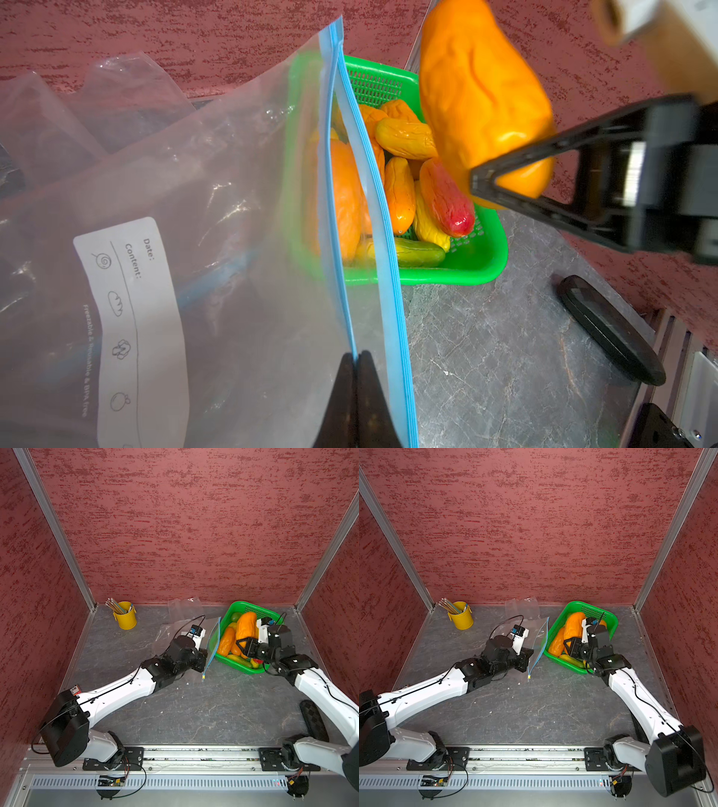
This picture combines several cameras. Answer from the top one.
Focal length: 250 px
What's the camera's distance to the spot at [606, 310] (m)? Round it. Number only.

0.37

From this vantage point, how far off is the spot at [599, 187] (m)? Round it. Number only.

0.13

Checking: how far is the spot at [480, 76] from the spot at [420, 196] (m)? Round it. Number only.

0.23

